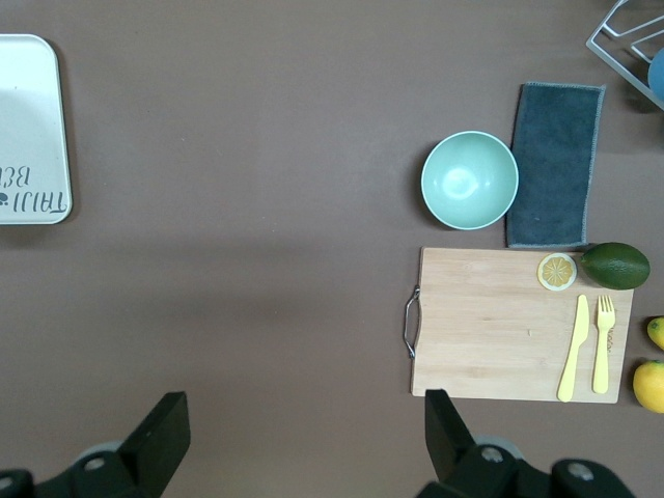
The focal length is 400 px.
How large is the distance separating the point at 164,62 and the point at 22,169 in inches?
10.47

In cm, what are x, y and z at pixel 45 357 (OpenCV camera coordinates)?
(-45.7, 16.9, 62.9)

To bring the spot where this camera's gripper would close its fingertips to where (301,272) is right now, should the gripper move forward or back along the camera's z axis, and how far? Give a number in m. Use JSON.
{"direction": "forward", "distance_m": 0.448}

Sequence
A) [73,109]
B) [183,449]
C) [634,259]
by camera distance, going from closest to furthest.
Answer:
[183,449]
[634,259]
[73,109]

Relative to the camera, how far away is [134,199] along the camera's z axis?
59.7 centimetres

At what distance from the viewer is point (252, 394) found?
639mm

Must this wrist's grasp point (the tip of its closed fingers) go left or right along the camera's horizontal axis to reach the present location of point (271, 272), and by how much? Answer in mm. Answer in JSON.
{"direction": "left", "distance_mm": 85}

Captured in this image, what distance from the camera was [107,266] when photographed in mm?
610

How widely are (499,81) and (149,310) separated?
62.4 cm

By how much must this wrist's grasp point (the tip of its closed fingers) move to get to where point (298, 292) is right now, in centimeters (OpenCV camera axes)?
(-4.4, 0.4, 45.2)

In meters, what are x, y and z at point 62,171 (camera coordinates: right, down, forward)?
(-0.402, -0.117, 0.588)

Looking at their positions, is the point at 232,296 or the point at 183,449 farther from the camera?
the point at 232,296

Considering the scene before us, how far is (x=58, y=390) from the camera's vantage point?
2.089 feet

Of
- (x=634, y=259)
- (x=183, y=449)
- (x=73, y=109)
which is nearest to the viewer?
(x=183, y=449)

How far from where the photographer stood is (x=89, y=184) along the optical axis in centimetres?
59.4

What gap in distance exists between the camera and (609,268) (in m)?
0.546

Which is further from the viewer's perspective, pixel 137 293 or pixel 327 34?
pixel 137 293

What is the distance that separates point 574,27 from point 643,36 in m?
0.100

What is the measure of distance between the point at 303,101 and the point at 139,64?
24.0 centimetres

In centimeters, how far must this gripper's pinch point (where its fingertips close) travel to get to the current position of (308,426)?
53.3

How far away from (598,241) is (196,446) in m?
0.712

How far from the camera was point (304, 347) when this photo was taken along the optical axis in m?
0.628

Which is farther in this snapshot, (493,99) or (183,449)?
(493,99)

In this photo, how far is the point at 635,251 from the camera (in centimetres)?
54.8

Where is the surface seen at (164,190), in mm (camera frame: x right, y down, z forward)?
(-252, -90, 595)

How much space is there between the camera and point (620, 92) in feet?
1.887

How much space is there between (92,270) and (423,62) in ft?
1.907
